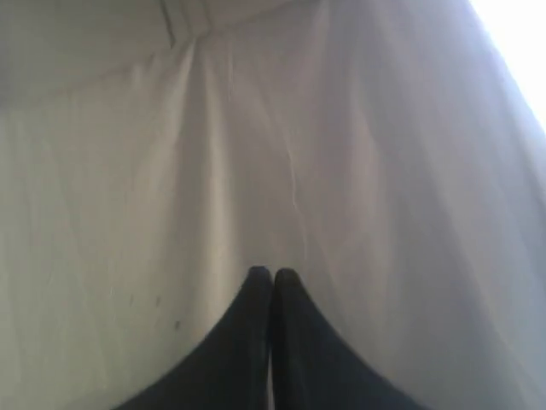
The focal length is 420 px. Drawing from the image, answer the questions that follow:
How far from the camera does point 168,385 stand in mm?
63

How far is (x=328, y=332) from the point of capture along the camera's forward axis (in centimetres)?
8.4

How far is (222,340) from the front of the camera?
0.258 ft

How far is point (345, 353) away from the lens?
0.252ft

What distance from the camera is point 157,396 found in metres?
0.060

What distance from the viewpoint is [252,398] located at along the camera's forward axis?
61 mm

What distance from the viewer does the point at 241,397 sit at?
0.060 metres

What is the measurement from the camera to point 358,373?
2.75 inches
